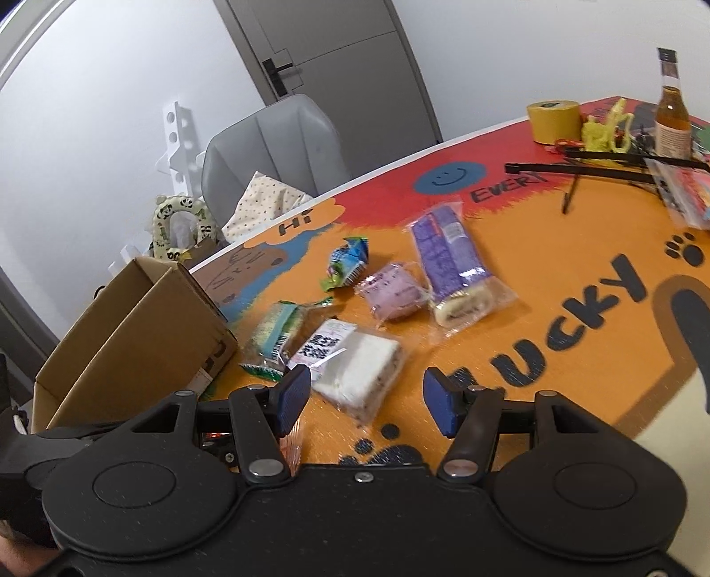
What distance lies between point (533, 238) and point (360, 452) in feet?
0.703

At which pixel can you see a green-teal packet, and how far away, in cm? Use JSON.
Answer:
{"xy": [275, 333], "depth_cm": 25.1}

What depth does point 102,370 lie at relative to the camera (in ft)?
0.599

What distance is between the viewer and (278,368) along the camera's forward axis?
237 mm

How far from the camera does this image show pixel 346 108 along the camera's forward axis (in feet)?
5.474

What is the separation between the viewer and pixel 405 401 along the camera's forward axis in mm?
192

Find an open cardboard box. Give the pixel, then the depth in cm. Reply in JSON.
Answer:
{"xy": [133, 329], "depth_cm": 20.3}

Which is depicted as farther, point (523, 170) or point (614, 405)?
point (523, 170)

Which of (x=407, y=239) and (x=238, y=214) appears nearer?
(x=407, y=239)

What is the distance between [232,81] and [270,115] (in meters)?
0.882

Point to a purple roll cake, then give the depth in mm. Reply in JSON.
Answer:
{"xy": [453, 266], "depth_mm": 222}

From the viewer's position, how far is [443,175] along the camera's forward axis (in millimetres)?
403

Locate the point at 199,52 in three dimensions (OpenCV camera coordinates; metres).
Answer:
(-0.894, -1.302, 1.272)

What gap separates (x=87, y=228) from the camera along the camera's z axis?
160.1cm

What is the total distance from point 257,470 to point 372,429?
0.463 ft

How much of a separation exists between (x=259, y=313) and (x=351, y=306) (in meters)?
0.106

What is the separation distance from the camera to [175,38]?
1.178 metres

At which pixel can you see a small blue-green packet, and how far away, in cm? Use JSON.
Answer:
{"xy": [349, 262], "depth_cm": 28.8}

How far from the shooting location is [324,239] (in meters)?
0.386

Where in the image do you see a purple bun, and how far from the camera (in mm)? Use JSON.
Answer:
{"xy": [393, 291], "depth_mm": 231}

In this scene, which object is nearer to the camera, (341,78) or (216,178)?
(216,178)

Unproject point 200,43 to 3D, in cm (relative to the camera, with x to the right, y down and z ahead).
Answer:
(-88.5, -134.8, 124.4)

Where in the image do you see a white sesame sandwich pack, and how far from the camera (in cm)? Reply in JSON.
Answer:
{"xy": [360, 369], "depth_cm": 19.5}
